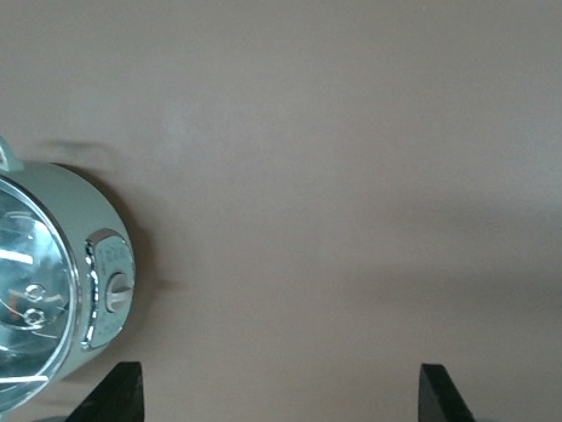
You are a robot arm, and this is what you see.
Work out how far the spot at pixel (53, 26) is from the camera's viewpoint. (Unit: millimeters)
561 mm
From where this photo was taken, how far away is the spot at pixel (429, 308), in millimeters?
533 mm
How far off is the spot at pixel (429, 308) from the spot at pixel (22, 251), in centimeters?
45.5 cm
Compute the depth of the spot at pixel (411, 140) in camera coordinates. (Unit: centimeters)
52.2 cm
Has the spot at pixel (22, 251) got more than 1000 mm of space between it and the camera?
nope
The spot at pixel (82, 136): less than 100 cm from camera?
yep
